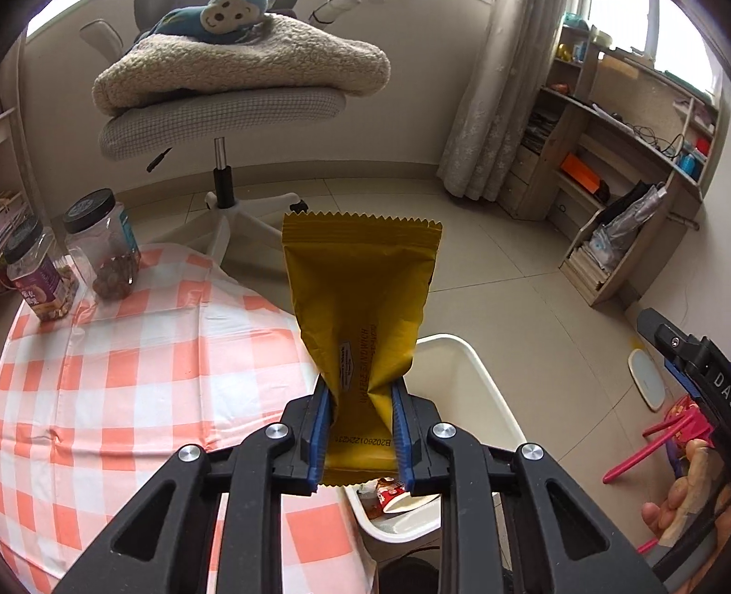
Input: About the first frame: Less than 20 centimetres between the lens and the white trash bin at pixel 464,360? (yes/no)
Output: No.
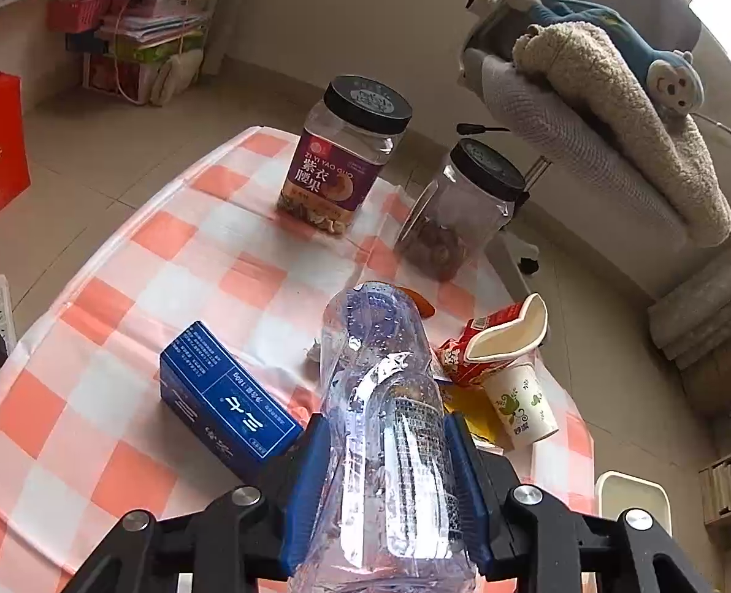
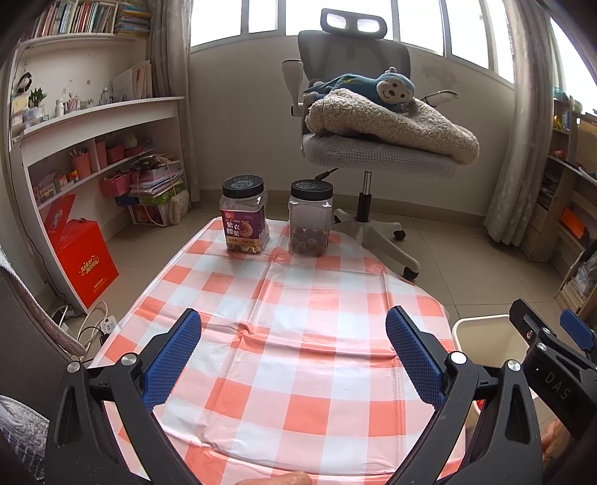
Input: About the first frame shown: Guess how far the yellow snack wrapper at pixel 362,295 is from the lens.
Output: Approximately 11 centimetres.
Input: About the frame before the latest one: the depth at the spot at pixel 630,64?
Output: Approximately 40 centimetres.
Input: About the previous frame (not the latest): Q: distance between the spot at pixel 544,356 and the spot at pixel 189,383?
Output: Approximately 90 centimetres.
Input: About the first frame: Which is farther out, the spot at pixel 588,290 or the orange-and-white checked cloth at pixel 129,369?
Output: The spot at pixel 588,290.
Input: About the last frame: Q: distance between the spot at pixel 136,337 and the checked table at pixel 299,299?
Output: Approximately 32 centimetres.
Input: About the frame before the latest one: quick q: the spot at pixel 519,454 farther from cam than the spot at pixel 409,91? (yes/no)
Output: No.
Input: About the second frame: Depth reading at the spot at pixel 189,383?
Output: Approximately 23 centimetres.
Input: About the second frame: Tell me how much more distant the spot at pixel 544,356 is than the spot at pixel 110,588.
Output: Approximately 86 centimetres.
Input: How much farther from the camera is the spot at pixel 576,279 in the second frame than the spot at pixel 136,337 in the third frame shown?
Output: 92 centimetres.
